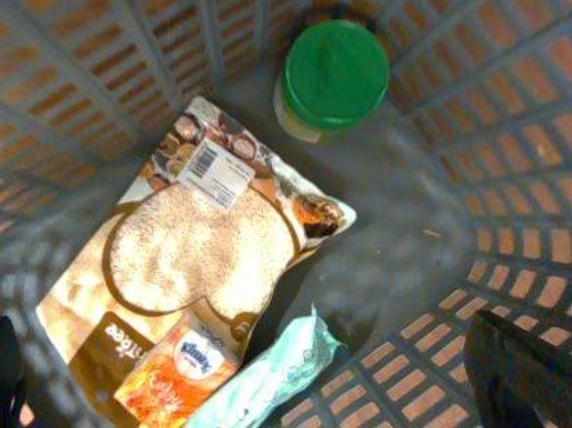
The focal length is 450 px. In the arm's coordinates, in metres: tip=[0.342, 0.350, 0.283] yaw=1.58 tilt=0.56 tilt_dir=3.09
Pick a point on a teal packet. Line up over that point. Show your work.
Teal packet: pixel (286, 367)
Spot straight below the gripper: (232, 258)
Error right in the image ≈ 0.035 m
Error up in the image ≈ -0.067 m
Image right, in the arm's axes = (cos(yaw), sin(yaw)) = (cos(1.58), sin(1.58)) = (-0.009, 1.000)
Image up, in the arm's axes = (-sin(yaw), cos(yaw)) = (-1.000, -0.009)
Move = error right * image right + error up * image up = 0.035 * (-0.009, 1.000) + (-0.067) * (-1.000, -0.009) = (0.067, 0.036) m
Goal = tip + move = (0.342, 0.350) + (0.067, 0.036) = (0.409, 0.386) m
Distance to move = sqrt(0.067^2 + 0.036^2) = 0.076 m
Lined up to begin with (within 0.02 m)? 0.076 >= 0.02, so no
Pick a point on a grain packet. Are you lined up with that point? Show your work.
Grain packet: pixel (221, 218)
Spot straight below the gripper: (232, 258)
Error right in the image ≈ -0.008 m
Error up in the image ≈ 0.029 m
Image right, in the arm's axes = (cos(yaw), sin(yaw)) = (cos(1.58), sin(1.58)) = (-0.009, 1.000)
Image up, in the arm's axes = (-sin(yaw), cos(yaw)) = (-1.000, -0.009)
Move = error right * image right + error up * image up = -0.008 * (-0.009, 1.000) + 0.029 * (-1.000, -0.009) = (-0.029, -0.008) m
Goal = tip + move = (0.342, 0.350) + (-0.029, -0.008) = (0.313, 0.342) m
Distance to move = sqrt((-0.029)^2 + (-0.008)^2) = 0.030 m
Lined up (within 0.02 m)? 0.030 >= 0.02, so no
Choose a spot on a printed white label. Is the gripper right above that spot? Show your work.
Printed white label: pixel (214, 173)
Spot straight below the gripper: (232, 258)
Error right in the image ≈ -0.013 m
Error up in the image ≈ 0.064 m
Image right, in the arm's axes = (cos(yaw), sin(yaw)) = (cos(1.58), sin(1.58)) = (-0.009, 1.000)
Image up, in the arm's axes = (-sin(yaw), cos(yaw)) = (-1.000, -0.009)
Move = error right * image right + error up * image up = -0.013 * (-0.009, 1.000) + 0.064 * (-1.000, -0.009) = (-0.064, -0.014) m
Goal = tip + move = (0.342, 0.350) + (-0.064, -0.014) = (0.278, 0.336) m
Distance to move = sqrt((-0.064)^2 + (-0.014)^2) = 0.066 m
Lined up (within 0.02 m)? 0.066 >= 0.02, so no
